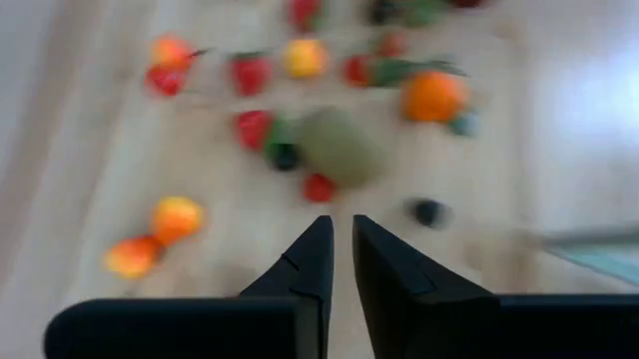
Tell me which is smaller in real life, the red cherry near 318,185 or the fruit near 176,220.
The red cherry.
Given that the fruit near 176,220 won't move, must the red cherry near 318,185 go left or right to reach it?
Left.
